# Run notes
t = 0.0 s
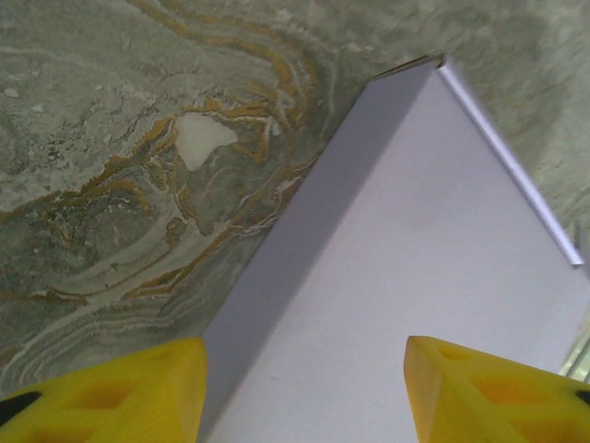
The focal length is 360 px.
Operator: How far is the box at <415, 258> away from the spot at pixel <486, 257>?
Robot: 0.040 metres
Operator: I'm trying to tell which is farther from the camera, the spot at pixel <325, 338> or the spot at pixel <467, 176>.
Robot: The spot at pixel <467, 176>
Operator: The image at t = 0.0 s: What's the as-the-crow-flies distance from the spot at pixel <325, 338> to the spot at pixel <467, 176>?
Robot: 0.080 metres
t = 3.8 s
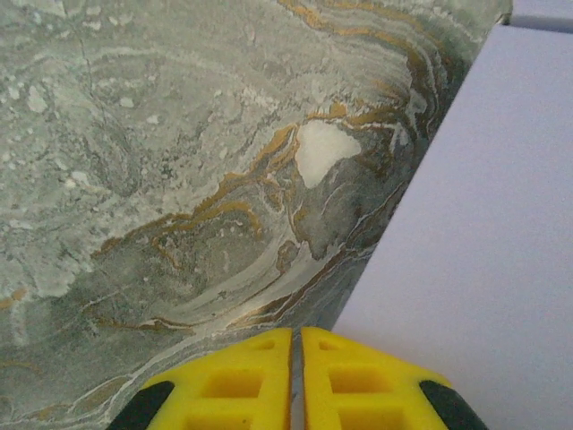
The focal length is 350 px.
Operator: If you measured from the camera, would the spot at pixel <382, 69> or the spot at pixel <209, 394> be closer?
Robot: The spot at pixel <209, 394>
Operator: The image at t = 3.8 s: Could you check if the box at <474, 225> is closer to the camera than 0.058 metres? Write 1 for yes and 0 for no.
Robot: 0
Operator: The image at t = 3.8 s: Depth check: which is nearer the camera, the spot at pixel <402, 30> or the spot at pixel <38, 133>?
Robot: The spot at pixel <38, 133>
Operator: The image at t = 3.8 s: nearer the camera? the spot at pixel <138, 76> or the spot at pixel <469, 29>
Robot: The spot at pixel <138, 76>
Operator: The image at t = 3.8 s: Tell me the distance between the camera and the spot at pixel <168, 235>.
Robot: 0.094 metres
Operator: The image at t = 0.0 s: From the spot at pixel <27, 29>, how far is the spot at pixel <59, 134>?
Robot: 0.029 metres
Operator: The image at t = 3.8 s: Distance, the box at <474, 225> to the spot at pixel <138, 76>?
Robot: 0.093 metres
